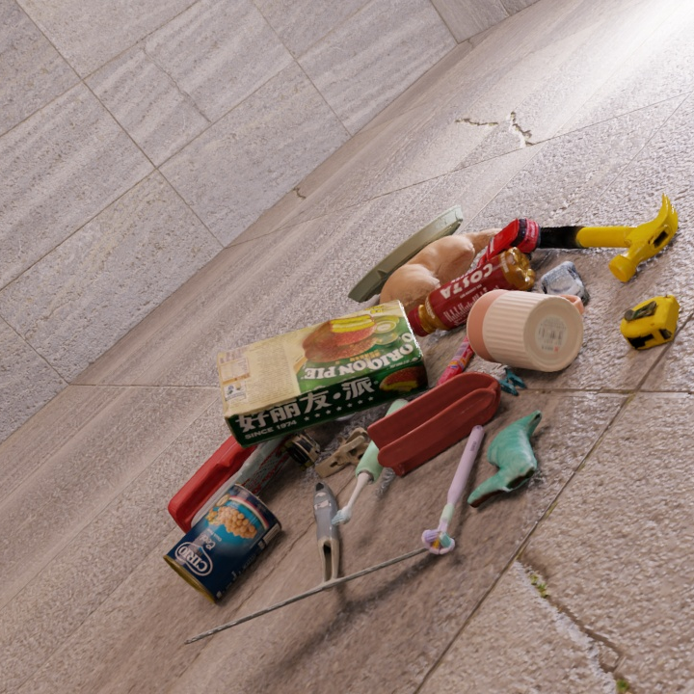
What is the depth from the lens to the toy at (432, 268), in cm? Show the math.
Opposite edges: (381, 303), (491, 228)
Actual span across the line of sight ≈ 19.4 cm
Span in the image = √((491 − 381)² + (303 − 228)²) = 133 px
Focal length ≈ 880 px
Depth = focal length × actual span ÷ span in the image = 880 × 19.4 ÷ 133 = 128.4 cm
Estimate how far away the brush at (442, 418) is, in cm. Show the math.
Opposite edges: (377, 457), (500, 386)
Actual span across the line of sight ≈ 14.7 cm
Span in the image = √((500 − 377)² + (457 − 386)²) = 142 px
Depth = focal length × actual span ÷ span in the image = 880 × 14.7 ÷ 142 = 91.1 cm
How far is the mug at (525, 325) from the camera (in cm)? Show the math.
Opposite edges: (467, 322), (582, 338)
Actual span across the line of sight ≈ 12.5 cm
Span in the image = √((582 − 467)² + (338 − 322)²) = 116 px
Depth = focal length × actual span ÷ span in the image = 880 × 12.5 ÷ 116 = 94.8 cm
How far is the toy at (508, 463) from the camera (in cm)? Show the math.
Opposite edges: (539, 411), (470, 505)
Actual span across the line of sight ≈ 10.6 cm
Span in the image = √((539 − 470)² + (505 − 411)²) = 117 px
Depth = focal length × actual span ÷ span in the image = 880 × 10.6 ÷ 117 = 79.7 cm
